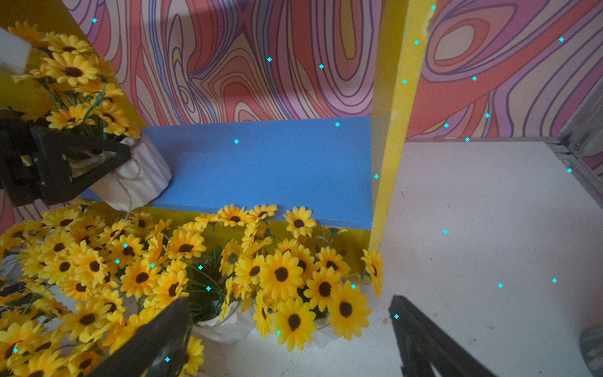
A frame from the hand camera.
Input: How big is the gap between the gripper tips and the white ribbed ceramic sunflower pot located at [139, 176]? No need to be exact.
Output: 11 inches
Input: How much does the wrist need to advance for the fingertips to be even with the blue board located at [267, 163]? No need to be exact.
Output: 9 inches
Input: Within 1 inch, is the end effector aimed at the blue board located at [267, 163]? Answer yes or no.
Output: No
